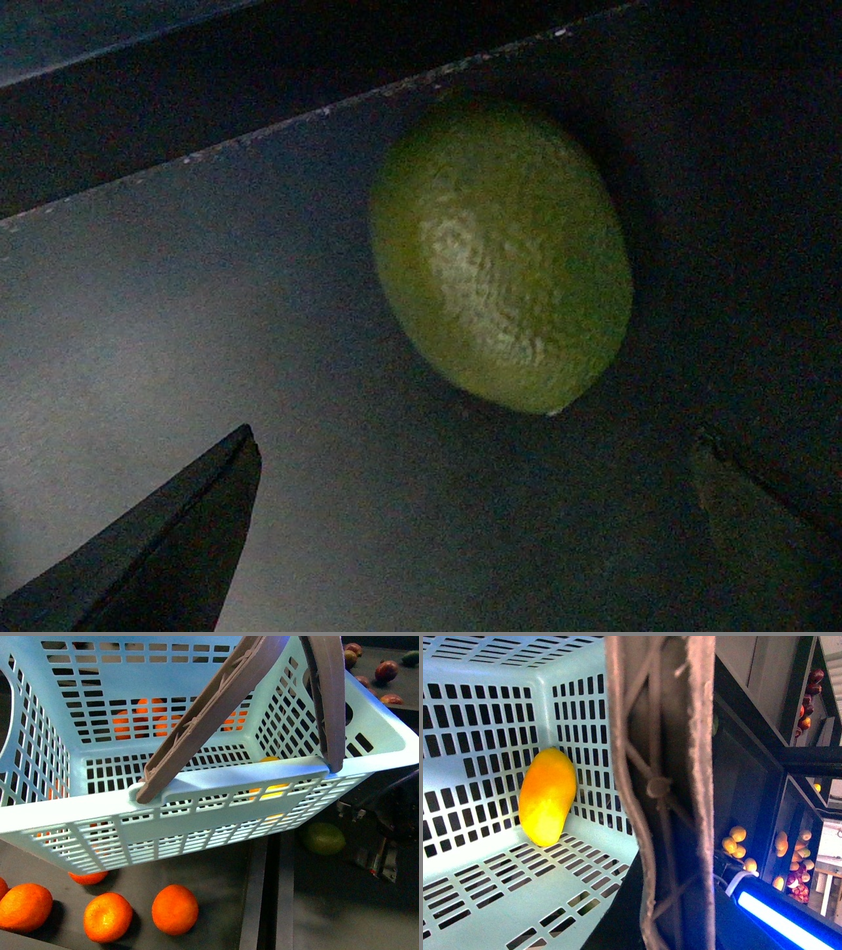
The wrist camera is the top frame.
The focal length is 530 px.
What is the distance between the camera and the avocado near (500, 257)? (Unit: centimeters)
11.4 cm
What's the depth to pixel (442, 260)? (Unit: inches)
4.6 in
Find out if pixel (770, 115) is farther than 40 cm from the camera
no
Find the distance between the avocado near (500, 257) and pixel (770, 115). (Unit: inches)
4.8 in
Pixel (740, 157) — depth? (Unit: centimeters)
16.7 cm
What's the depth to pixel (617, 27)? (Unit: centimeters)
16.1 cm
